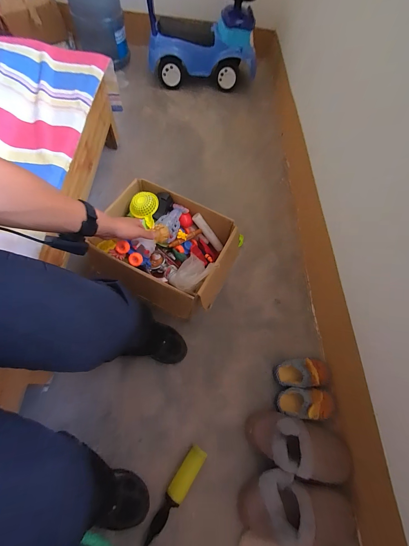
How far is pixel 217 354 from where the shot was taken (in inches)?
30.63

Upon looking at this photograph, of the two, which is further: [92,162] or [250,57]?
[250,57]

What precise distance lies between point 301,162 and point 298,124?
0.225 meters

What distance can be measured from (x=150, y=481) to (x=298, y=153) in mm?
1370

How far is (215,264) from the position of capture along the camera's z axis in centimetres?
57.1

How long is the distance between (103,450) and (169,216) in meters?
0.641

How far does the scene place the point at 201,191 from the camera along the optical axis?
1073mm

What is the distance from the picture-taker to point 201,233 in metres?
0.754

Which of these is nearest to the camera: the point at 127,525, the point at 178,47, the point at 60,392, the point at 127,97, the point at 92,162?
the point at 127,525

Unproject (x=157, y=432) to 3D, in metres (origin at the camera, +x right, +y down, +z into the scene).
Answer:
(-0.128, 0.438, 0.647)

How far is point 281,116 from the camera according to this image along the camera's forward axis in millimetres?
1213

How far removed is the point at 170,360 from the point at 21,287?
475mm

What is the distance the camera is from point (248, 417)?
2.205 ft

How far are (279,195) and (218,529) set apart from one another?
1.150 m

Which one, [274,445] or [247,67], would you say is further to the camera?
[247,67]

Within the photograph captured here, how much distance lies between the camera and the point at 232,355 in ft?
2.535

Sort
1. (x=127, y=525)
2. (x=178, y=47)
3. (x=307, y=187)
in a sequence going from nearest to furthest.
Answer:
(x=127, y=525) → (x=307, y=187) → (x=178, y=47)

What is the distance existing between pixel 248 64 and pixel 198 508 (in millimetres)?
1813

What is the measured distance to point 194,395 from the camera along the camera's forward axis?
0.712 metres

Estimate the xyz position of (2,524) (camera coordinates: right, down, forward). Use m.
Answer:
(-0.202, 0.251, 0.236)

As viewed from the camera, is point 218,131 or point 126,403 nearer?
point 126,403

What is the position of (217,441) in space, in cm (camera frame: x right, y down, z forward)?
(3.6, 46.2, 64.7)

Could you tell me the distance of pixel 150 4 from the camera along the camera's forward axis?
1.115m
